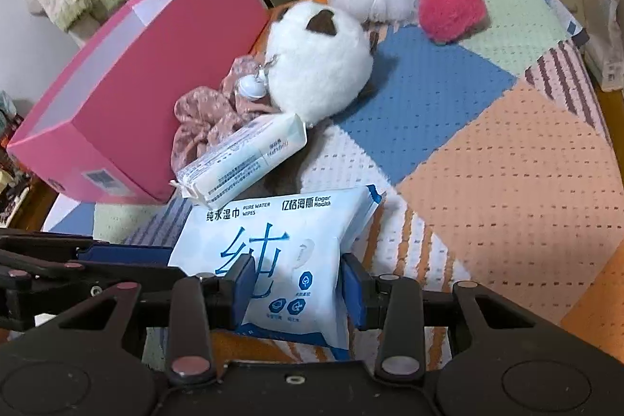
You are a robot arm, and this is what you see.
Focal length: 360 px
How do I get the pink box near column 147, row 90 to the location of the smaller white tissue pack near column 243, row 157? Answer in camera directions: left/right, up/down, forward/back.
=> right: 0.089 m, down: 0.061 m, back: 0.062 m
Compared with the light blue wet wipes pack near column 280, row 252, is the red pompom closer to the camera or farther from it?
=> farther
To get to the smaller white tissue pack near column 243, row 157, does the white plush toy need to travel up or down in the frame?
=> down
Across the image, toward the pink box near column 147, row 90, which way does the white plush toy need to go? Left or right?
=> left
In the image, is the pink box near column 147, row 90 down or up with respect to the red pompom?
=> down
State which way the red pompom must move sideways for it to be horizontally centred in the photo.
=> left
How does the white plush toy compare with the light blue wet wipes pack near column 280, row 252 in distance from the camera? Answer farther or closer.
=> farther
